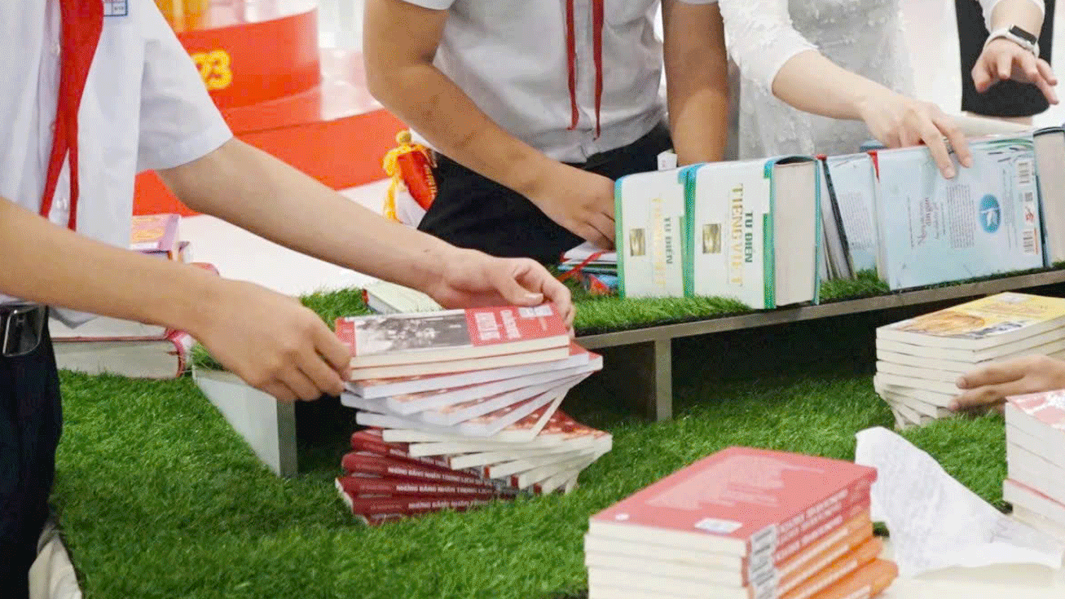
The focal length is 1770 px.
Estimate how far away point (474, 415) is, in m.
1.839
